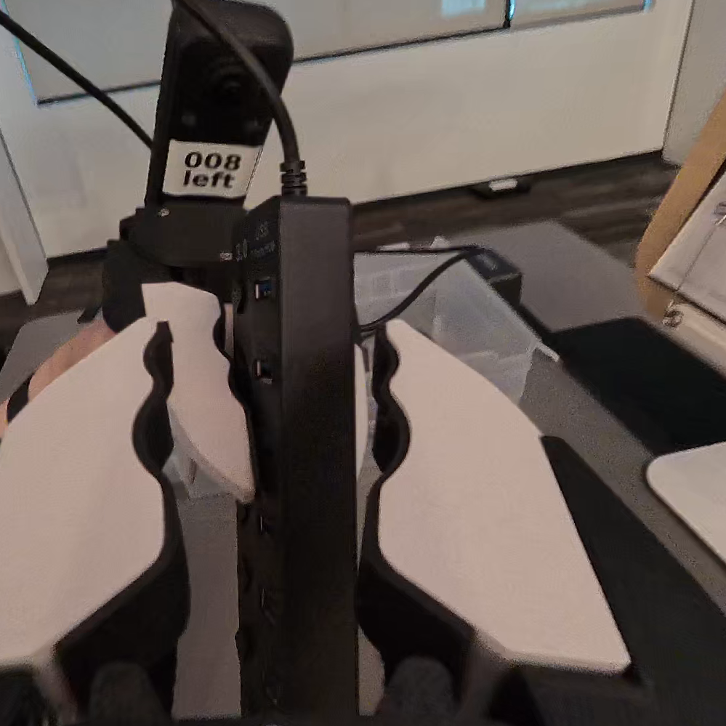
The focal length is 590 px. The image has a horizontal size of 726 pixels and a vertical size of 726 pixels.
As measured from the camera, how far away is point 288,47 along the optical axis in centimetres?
20.9

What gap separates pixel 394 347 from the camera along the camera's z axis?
0.117 metres

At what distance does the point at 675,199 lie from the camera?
41.7 cm

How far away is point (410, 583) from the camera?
72mm

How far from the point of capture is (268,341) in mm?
157

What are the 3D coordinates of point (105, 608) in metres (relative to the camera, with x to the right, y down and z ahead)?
(-0.030, 0.028, 0.063)

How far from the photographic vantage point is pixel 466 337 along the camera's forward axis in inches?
22.20

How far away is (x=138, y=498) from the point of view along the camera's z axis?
77 millimetres

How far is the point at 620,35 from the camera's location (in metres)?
3.074

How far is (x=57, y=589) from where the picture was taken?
6.5cm
